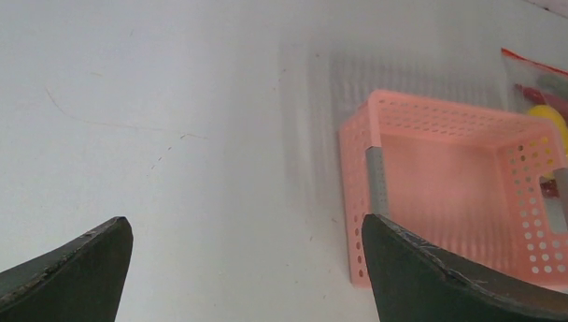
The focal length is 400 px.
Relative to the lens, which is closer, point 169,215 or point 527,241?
point 169,215

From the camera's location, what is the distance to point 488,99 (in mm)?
643

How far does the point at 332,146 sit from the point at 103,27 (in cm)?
28.6

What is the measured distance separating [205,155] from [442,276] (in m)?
0.344

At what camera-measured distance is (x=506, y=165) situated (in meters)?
0.584

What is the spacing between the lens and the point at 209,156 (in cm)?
41.7

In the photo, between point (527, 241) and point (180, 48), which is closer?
point (180, 48)

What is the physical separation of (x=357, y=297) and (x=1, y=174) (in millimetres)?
371

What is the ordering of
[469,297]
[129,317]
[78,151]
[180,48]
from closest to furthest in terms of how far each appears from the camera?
[469,297], [129,317], [78,151], [180,48]

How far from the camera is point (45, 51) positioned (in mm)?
376

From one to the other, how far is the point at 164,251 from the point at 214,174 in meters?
0.093

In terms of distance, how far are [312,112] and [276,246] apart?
0.169 metres

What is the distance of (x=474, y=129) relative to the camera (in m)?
0.541

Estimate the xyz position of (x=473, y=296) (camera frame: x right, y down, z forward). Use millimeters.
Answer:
(37, 27, 81)

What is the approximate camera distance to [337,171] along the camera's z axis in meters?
0.482

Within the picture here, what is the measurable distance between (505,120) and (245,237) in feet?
1.179

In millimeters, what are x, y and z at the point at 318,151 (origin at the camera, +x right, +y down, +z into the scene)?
(39, -11, 478)

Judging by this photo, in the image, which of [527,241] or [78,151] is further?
[527,241]

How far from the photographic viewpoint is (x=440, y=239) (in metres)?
0.514

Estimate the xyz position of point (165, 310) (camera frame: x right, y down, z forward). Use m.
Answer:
(-0.108, 0.136, 0.352)

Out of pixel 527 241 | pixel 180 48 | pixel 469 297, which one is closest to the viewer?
pixel 469 297

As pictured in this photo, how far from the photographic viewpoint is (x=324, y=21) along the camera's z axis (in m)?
0.548

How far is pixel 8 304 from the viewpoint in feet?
0.228
